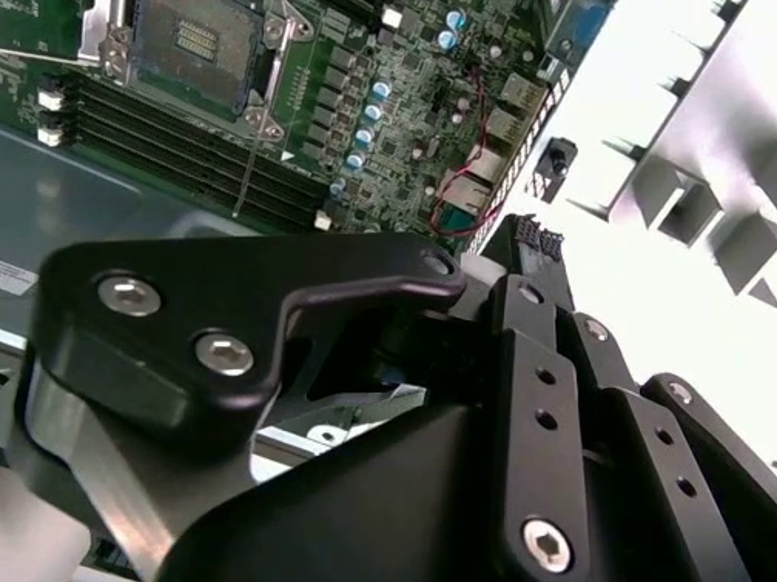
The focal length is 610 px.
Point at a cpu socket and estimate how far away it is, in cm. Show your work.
Position in the image: (204, 40)
Endpoints: (134, 57), (259, 57)
Span in the image = 259 - 134 = 125 px
True span ~ 6.5 cm
Depth = focal length * true span / span in the image = 610 * 6.5 / 125 = 31.7 cm
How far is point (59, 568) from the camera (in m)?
0.409
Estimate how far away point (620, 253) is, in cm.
38.5
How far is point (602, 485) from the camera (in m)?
0.097
